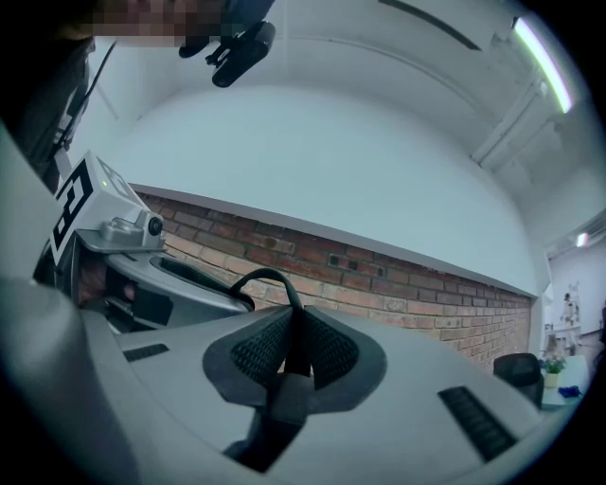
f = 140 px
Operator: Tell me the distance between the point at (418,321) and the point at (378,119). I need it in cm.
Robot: 117.9
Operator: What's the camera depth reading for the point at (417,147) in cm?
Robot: 65.5
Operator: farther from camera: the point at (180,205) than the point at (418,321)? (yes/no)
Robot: Yes.
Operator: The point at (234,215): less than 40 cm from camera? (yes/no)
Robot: No.
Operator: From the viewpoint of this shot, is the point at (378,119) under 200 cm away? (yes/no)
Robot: Yes.
